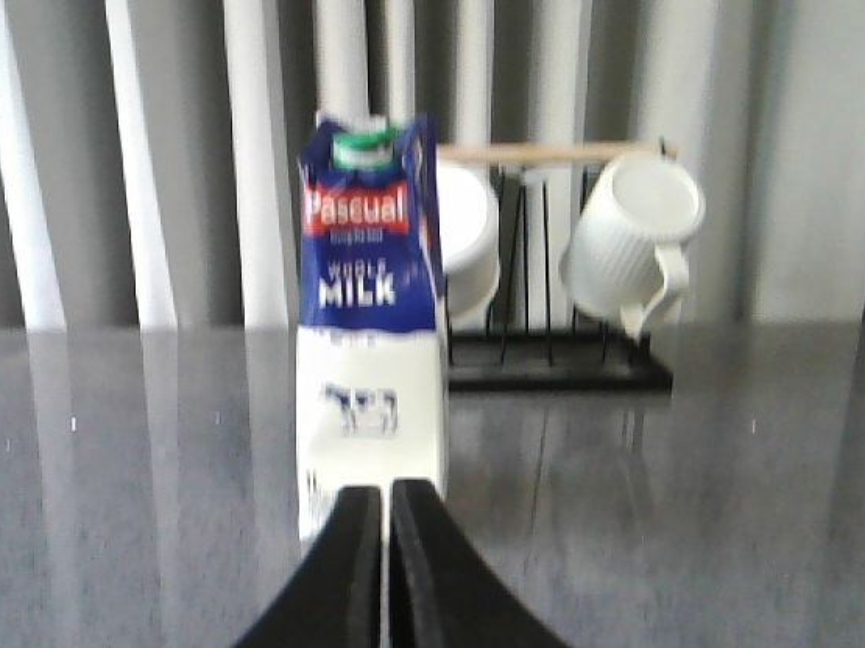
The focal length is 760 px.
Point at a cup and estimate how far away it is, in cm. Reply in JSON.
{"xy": [625, 271], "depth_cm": 54.7}
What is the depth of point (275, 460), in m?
0.484
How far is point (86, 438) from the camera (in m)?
0.524
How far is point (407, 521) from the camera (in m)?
0.101
